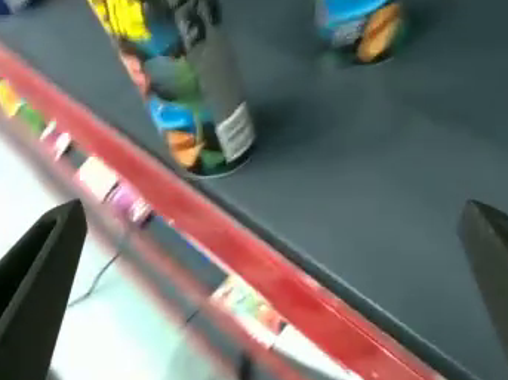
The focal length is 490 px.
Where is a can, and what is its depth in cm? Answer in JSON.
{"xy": [153, 3], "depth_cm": 21.7}
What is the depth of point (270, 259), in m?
0.29
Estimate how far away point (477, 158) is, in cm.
29.4
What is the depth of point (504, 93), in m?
0.32
